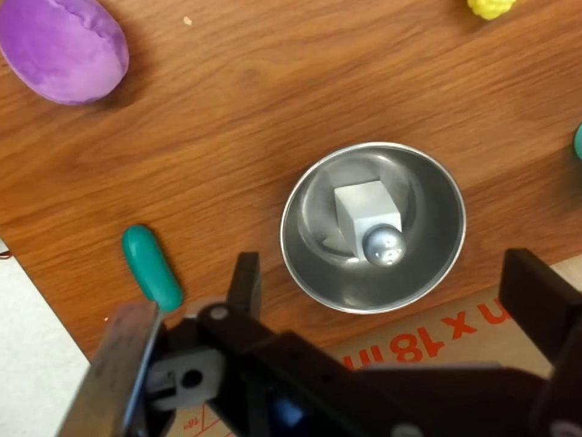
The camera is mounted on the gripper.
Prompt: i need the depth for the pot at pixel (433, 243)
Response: 0.318 metres

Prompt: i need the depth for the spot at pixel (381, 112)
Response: 0.308 metres

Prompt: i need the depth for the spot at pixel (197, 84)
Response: 0.296 metres

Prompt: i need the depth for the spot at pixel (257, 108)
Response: 0.303 metres

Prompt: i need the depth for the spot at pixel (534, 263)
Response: 0.143 metres

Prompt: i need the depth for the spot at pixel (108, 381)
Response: 0.091 metres

